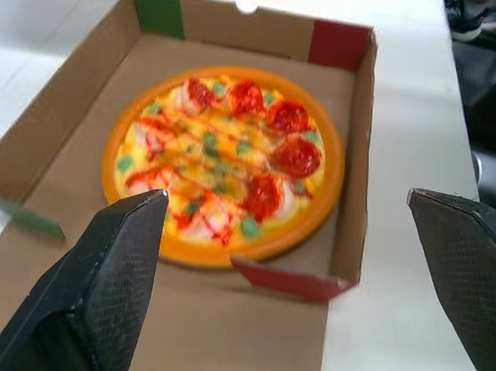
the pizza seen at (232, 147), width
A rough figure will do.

0.15 m

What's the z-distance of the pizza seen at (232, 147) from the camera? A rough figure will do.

0.25 m

